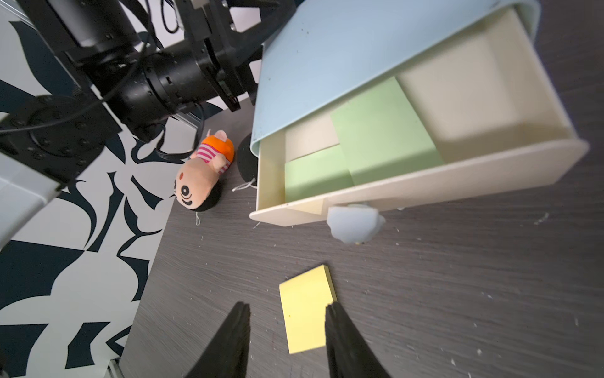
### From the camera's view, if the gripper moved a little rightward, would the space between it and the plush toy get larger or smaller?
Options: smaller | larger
larger

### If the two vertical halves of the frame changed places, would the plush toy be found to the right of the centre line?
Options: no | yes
yes

